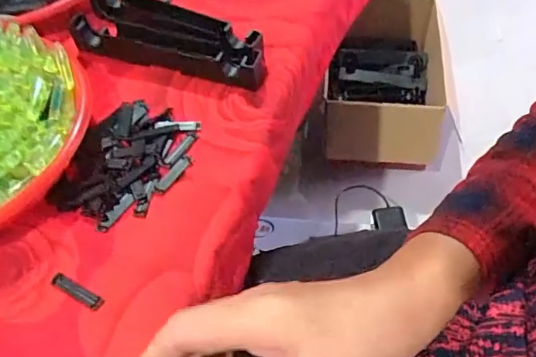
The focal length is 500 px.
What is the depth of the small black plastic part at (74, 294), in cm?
37.1
